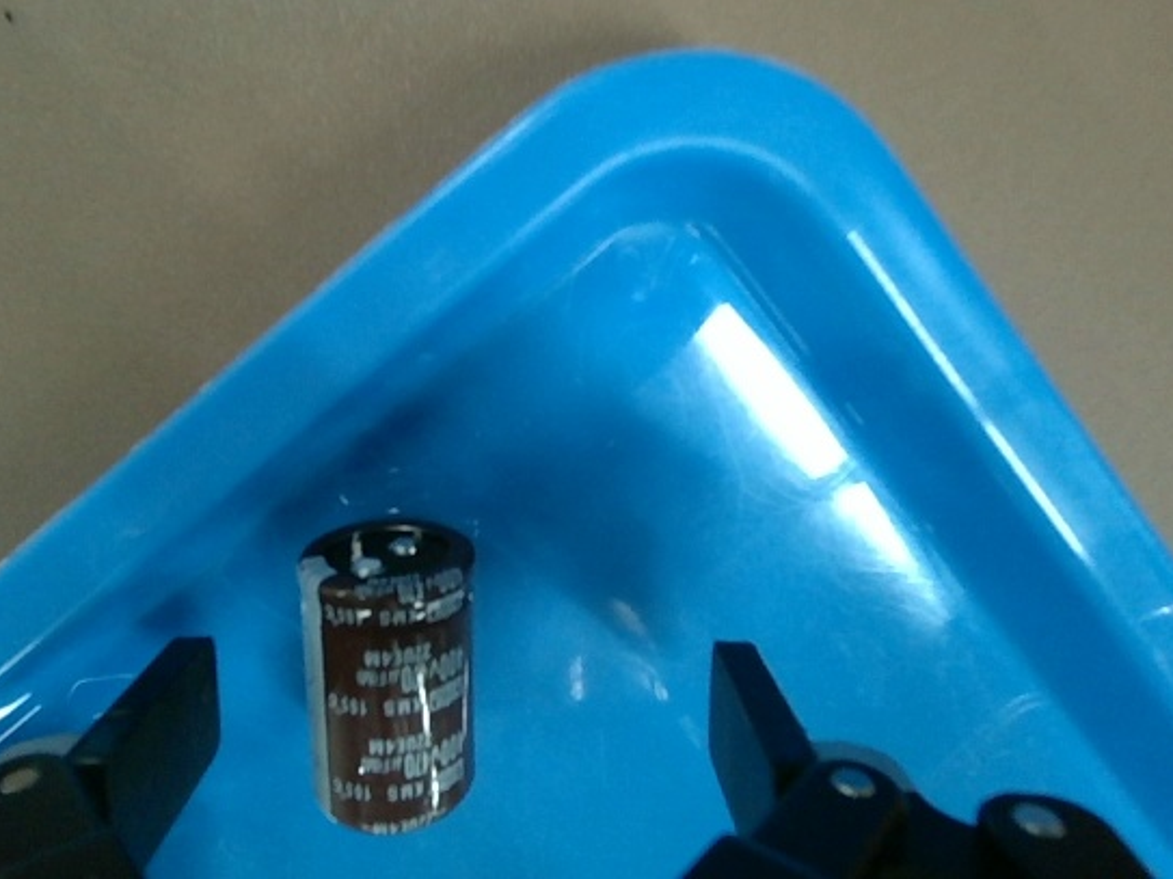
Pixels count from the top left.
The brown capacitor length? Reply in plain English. It's 0.053 metres long.
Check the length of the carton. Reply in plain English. This photo doesn't show any carton.
